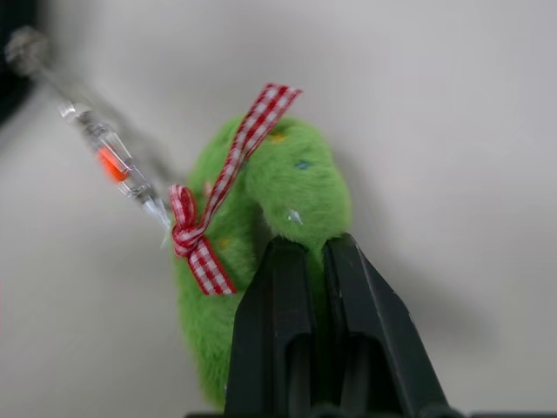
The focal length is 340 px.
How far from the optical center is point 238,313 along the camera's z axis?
6.7cm

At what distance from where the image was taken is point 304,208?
8.2 centimetres

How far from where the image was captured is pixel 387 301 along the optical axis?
0.069 metres

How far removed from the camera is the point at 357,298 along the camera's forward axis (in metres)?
0.067

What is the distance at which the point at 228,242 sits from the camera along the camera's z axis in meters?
0.087

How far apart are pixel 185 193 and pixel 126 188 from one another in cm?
3.6

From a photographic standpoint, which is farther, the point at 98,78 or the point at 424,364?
the point at 98,78

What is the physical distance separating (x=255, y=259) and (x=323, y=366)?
0.030m

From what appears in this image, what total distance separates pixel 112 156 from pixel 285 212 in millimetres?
63

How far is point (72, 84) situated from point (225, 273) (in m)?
0.086

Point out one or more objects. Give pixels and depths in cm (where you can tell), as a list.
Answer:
- thin clear chain link (104, 147)
- red-and-white checked bow (189, 233): 8.4 cm

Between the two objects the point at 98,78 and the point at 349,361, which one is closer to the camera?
the point at 349,361

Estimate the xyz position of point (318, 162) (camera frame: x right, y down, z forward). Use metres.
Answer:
(0.011, -0.012, 0.086)

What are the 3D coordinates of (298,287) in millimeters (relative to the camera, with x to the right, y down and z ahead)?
(5, 16, 69)

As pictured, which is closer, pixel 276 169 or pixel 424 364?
pixel 424 364

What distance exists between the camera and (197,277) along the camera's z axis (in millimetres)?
86

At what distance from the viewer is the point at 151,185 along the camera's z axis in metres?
0.112

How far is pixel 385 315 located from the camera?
0.066 metres
